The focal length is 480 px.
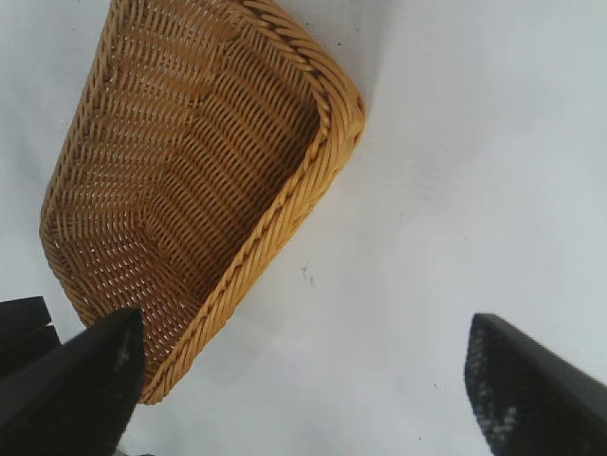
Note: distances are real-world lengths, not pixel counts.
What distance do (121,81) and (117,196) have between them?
4.06 inches

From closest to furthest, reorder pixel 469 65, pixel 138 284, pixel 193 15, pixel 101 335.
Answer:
pixel 101 335, pixel 469 65, pixel 193 15, pixel 138 284

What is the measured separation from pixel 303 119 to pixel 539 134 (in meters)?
0.142

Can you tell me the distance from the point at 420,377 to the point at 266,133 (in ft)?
0.633

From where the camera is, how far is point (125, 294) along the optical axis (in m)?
0.376

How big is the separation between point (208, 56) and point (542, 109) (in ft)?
0.738

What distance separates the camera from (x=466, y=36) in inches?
10.43

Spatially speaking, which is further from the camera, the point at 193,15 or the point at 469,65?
the point at 193,15

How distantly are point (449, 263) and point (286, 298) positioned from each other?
126 mm

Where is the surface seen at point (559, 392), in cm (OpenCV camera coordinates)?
(4.3, 2.9, 8.3)

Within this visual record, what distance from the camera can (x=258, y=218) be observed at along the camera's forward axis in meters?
0.353

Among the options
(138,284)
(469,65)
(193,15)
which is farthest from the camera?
(138,284)

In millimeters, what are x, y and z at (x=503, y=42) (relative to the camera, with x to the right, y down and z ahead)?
(104, -96, 256)

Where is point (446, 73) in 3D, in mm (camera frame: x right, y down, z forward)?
(79, -85, 273)

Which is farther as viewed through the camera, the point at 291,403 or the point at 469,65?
the point at 291,403

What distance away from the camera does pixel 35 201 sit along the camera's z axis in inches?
21.88

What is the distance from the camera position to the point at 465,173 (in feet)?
0.900

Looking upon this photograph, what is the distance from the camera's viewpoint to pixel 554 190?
0.253m

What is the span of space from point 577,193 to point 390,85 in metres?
0.119

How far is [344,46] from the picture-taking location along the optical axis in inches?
11.98

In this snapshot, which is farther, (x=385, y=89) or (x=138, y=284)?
(x=138, y=284)

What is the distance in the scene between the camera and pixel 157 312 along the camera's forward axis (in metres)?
0.383

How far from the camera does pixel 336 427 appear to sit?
1.160ft
